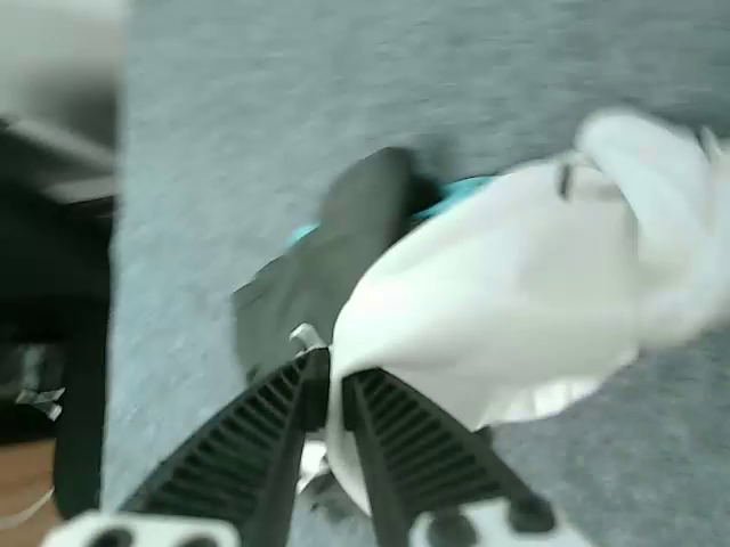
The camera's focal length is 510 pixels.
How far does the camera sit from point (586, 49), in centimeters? Depth: 29.6 cm.
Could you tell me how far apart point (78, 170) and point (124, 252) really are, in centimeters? Roughly 85.8 cm.
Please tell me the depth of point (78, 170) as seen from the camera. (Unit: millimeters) 1154 mm.
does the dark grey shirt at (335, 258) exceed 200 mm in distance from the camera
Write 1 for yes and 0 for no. 1
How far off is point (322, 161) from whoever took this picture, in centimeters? The depth is 36.6 cm.
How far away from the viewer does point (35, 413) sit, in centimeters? Roughly 105.5 cm.
